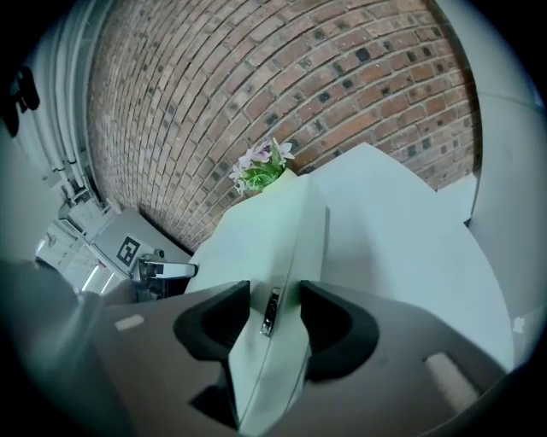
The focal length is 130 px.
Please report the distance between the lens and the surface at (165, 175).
24.2in
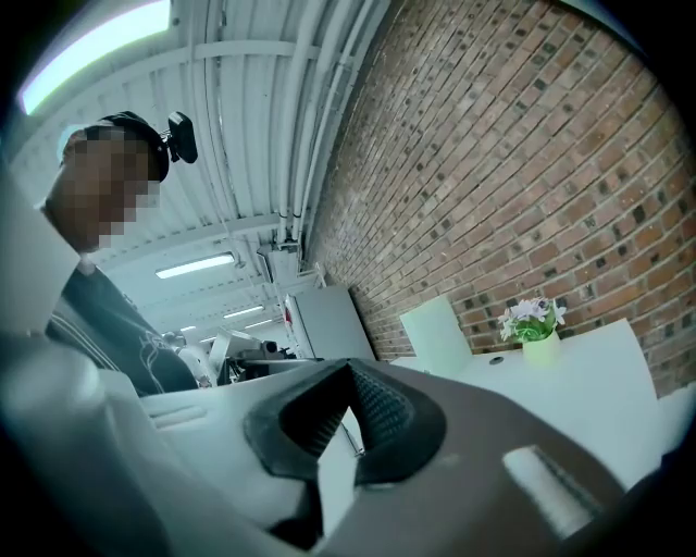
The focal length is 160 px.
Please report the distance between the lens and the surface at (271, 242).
106.6in
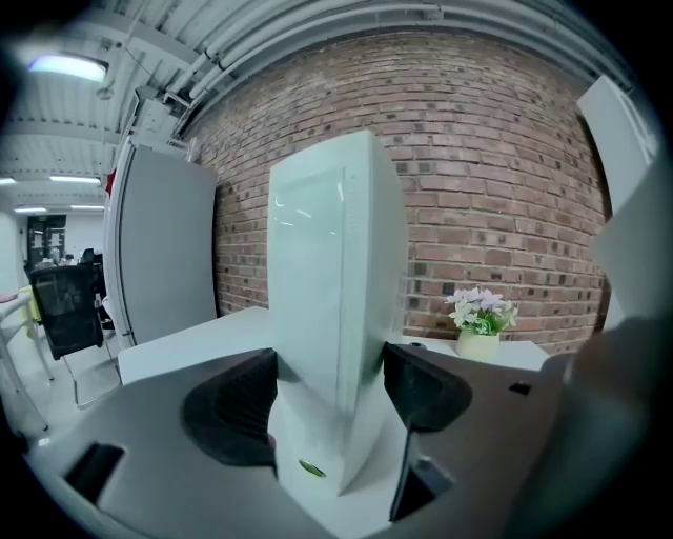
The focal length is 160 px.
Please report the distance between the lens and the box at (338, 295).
2.3in
